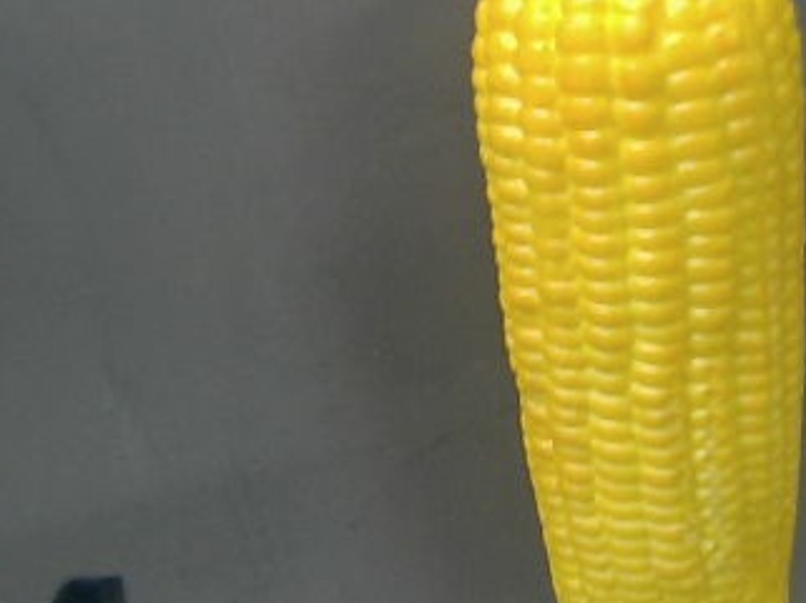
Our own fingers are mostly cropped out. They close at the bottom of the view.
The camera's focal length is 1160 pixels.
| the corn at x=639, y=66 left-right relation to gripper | Right |
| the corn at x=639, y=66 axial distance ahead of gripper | 0.4 inches |
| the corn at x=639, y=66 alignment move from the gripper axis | 0.9 inches to the right / 2.9 inches up |
